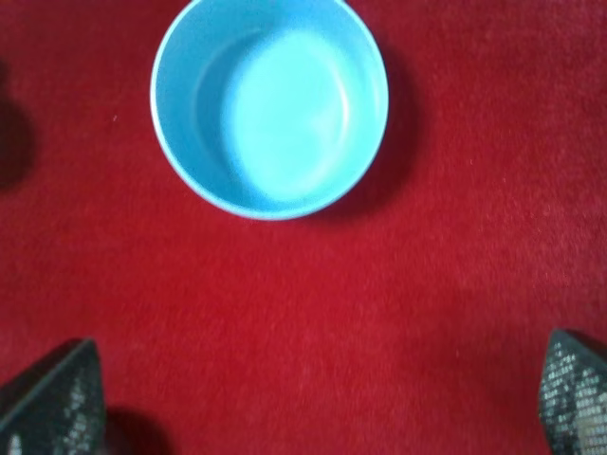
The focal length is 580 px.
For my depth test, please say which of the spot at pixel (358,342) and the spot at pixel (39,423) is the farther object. the spot at pixel (358,342)
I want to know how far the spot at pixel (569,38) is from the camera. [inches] about 13.7 inches
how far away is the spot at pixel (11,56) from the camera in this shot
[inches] about 12.5 inches
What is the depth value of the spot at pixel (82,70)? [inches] about 12.7 inches
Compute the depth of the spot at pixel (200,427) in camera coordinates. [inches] about 13.3 inches
